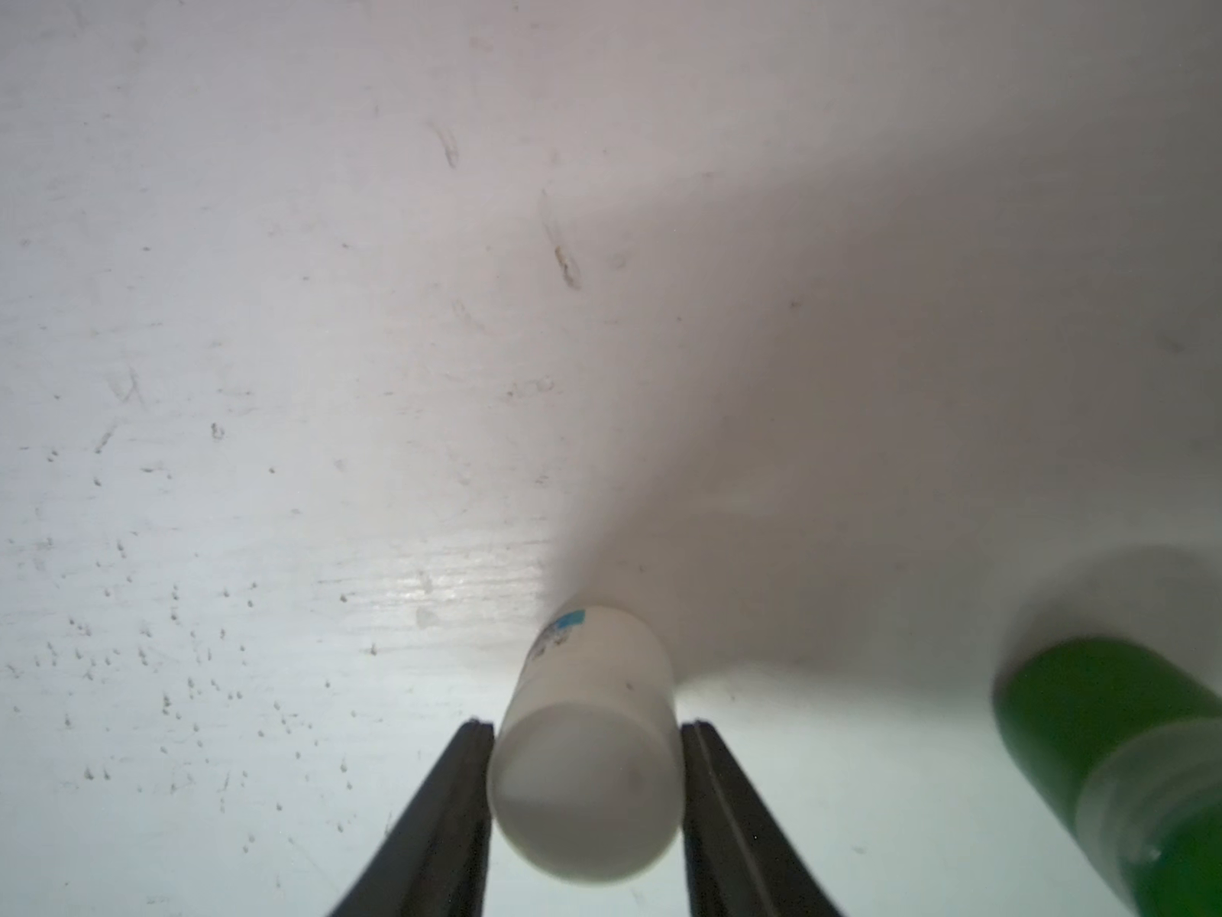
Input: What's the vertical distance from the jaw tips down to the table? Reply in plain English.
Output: I'd estimate 1.0 inches.
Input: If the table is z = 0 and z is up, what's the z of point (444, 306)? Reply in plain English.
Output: It's 0.0 inches up.
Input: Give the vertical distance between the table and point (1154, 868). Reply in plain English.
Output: It's 1.3 inches up.
